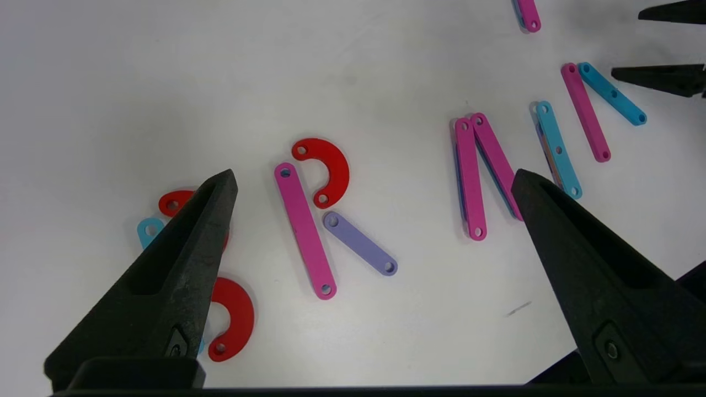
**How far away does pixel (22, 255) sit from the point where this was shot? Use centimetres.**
27.9

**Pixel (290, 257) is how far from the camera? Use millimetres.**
330

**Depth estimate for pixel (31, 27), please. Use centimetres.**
30.0

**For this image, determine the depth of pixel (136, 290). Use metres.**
0.079

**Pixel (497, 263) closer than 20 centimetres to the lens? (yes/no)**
no

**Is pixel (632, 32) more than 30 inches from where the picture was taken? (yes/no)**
no

